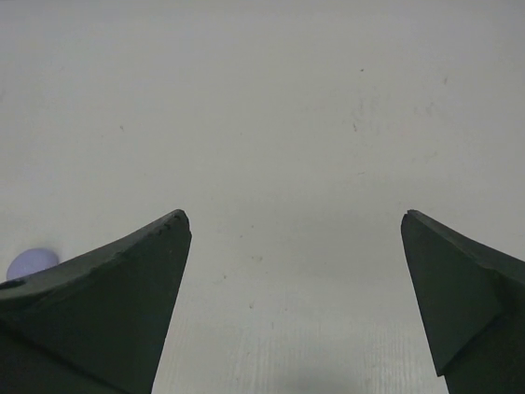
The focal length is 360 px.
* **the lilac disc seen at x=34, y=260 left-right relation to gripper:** left
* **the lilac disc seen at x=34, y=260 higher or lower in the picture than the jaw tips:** lower
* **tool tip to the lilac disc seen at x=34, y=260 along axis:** 9.5 centimeters
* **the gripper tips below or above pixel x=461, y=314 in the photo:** above
